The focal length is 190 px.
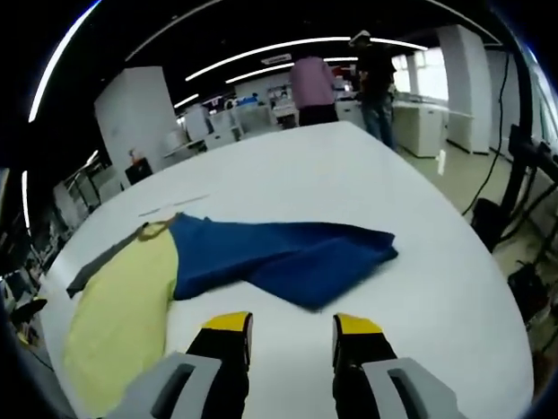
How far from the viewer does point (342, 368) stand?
5.5cm

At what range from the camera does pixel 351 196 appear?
0.28 metres

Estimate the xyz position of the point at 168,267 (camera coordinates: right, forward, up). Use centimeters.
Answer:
(-16.3, 23.4, -8.1)

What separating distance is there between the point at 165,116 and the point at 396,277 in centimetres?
367.6

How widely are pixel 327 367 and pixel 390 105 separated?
86.82 inches

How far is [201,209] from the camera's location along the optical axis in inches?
14.73

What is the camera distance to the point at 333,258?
17.6 centimetres

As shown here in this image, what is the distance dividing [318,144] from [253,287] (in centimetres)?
50.0

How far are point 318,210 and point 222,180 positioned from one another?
1.023 feet

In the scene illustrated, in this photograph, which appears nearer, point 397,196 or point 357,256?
point 357,256

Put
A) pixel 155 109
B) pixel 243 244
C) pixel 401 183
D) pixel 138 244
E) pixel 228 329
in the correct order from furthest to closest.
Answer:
pixel 155 109, pixel 138 244, pixel 401 183, pixel 243 244, pixel 228 329

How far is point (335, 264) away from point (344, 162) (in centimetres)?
28.6

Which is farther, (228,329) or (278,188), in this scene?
(278,188)

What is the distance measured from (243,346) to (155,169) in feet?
10.14

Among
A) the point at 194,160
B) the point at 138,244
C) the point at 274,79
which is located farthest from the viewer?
the point at 274,79

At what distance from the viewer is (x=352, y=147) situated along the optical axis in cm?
47.4

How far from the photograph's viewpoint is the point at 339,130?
685 mm

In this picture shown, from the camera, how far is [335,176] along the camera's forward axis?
34.5 centimetres

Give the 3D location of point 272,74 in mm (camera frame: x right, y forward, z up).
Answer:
(-265, 4946, 4299)

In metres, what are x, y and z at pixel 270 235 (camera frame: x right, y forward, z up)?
(-0.011, 0.239, -0.033)

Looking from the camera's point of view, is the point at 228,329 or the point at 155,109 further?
the point at 155,109

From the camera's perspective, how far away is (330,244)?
190mm

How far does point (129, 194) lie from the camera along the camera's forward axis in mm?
909
